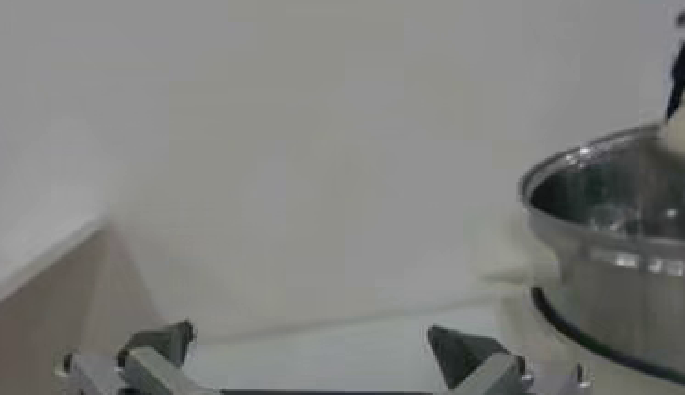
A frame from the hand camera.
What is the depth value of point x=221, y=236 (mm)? 762 mm
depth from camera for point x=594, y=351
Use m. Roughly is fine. 0.35 m
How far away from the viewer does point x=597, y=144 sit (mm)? 489 mm
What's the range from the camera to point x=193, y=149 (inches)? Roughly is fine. 29 in
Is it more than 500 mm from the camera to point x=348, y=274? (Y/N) Y
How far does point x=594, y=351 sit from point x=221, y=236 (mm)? 508 mm
